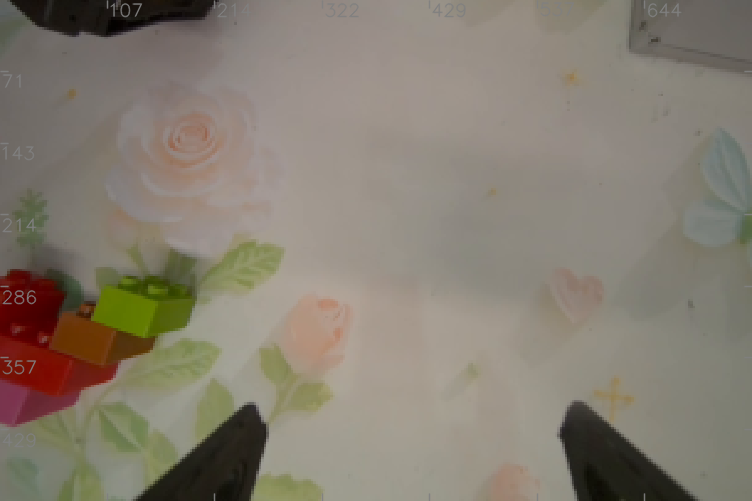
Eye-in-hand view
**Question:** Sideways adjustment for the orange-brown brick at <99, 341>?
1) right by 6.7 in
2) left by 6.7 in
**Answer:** 2

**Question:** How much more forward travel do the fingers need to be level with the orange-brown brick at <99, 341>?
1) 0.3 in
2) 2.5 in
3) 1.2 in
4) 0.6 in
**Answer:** 2

